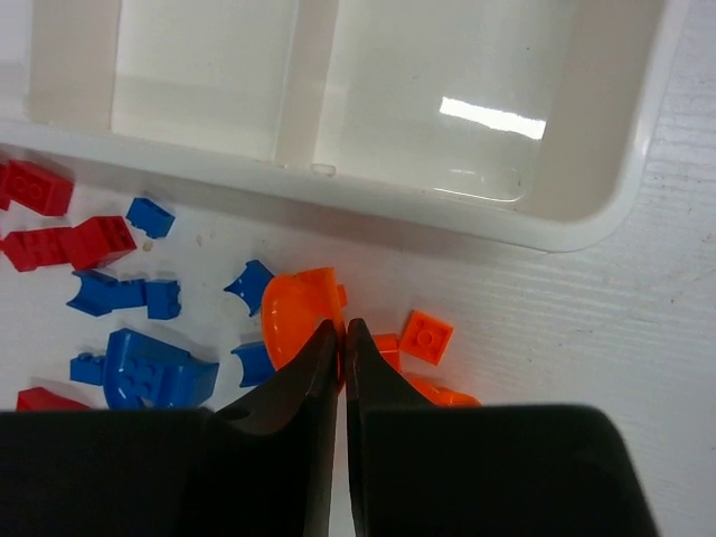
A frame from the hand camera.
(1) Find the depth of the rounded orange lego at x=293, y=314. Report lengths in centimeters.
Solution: About 15.1cm.
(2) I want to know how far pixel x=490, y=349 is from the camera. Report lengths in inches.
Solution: Roughly 6.5in.
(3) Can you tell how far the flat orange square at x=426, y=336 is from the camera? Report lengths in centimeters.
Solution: About 16.7cm from the camera.
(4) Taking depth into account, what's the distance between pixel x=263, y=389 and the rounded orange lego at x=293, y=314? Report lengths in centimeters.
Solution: Close to 6.4cm.
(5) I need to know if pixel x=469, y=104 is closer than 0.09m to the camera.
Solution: no
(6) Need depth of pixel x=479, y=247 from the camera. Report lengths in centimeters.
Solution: Approximately 16.1cm.
